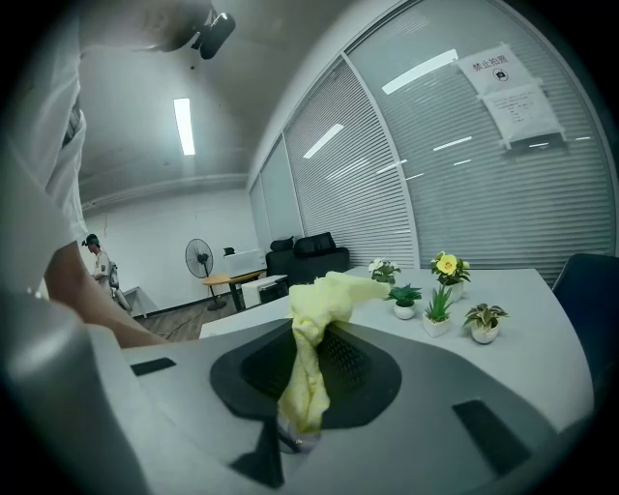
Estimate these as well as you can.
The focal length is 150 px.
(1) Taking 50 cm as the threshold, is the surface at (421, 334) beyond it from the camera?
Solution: no
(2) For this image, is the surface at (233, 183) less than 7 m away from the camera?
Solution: yes
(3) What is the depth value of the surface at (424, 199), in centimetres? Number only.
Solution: 61.9
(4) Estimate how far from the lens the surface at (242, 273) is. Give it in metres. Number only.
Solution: 1.568
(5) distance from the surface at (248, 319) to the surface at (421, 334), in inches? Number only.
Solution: 23.6
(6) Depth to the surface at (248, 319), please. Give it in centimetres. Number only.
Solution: 54.5
